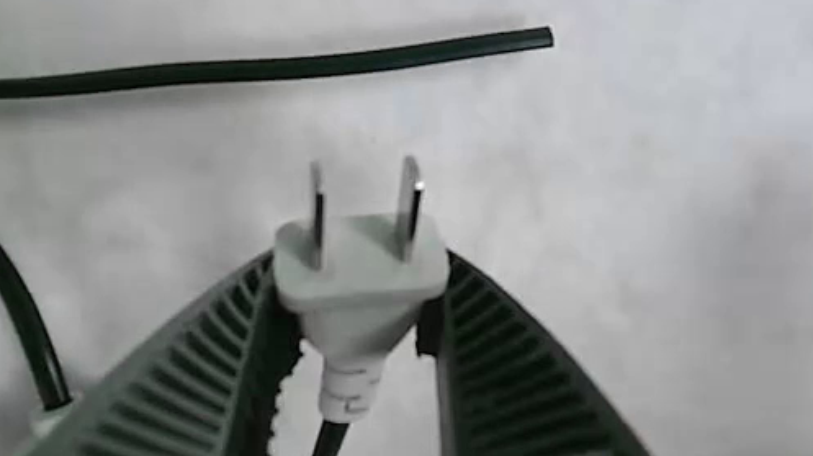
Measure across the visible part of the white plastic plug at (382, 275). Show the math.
Physical size ≈ 2.7 cm
Edges: (289, 308), (447, 254)
Size in the image = √((447 - 289)² + (308 - 254)²) = 167 px
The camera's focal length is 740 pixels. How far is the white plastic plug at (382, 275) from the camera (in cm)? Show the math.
Depth = focal length · physical size / size in the image = 740 · 2.7 / 167 = 12.0 cm
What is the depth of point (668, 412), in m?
0.198
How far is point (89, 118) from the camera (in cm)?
16.8
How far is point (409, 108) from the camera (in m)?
0.179
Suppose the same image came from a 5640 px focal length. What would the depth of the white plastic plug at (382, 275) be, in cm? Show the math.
Depth = focal length · physical size / size in the image = 5640 · 2.7 / 167 = 91.2 cm
